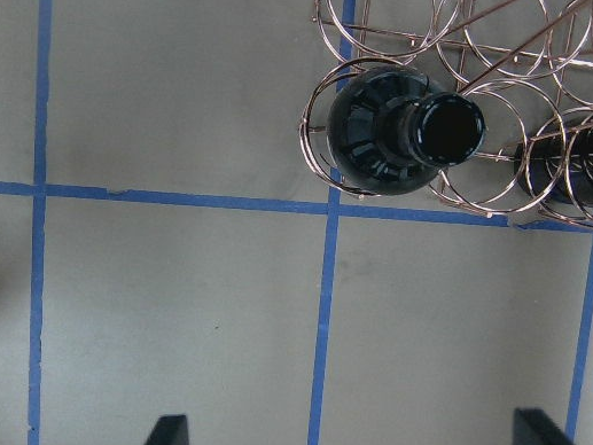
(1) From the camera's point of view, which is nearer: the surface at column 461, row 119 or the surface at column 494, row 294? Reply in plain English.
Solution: Checking the surface at column 461, row 119 against the surface at column 494, row 294, the one with less depth is the surface at column 461, row 119.
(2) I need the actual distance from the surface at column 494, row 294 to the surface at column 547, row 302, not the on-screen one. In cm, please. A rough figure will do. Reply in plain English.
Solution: The straight-line distance between the surface at column 494, row 294 and the surface at column 547, row 302 is 5 cm.
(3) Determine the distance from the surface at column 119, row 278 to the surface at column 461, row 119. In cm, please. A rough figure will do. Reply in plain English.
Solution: The distance of the surface at column 119, row 278 from the surface at column 461, row 119 is about 35 cm.
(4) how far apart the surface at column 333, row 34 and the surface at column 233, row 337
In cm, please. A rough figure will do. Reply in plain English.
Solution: The surface at column 233, row 337 lies at a distance from the surface at column 333, row 34 of about 27 cm.
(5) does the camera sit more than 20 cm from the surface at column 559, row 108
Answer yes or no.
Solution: Yes.
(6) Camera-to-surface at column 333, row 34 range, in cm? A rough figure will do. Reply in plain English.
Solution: The camera's distance to the surface at column 333, row 34 comes out to 44 cm.
